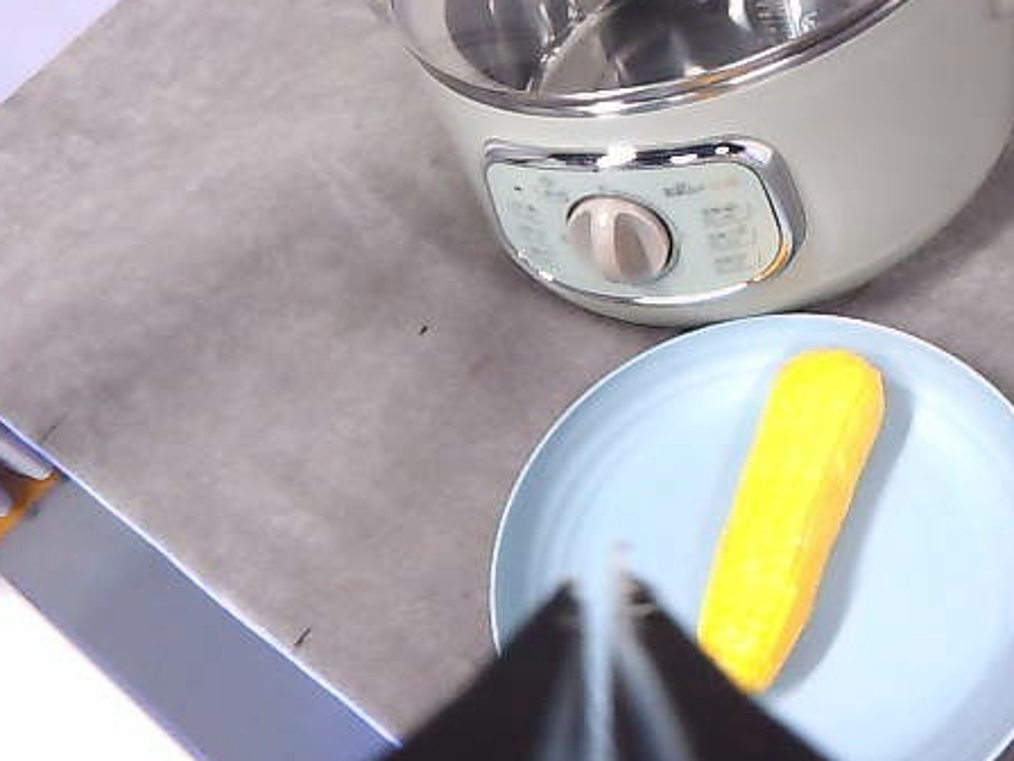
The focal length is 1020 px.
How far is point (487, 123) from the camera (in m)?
0.368
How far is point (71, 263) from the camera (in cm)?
61.9
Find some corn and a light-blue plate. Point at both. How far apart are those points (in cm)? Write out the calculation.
Corn: pixel (822, 413), depth ≈ 35.8 cm
Light-blue plate: pixel (929, 651), depth ≈ 33.4 cm
Offset in the image plane ≈ 8.3 cm
Depth offset = 35.8 - 33.4 = 2.4 cm
Straight-line distance = √(offset in the image plane² + depth offset²) = √(8.3² + 2.4²) = 8.6 cm
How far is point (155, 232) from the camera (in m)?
0.612
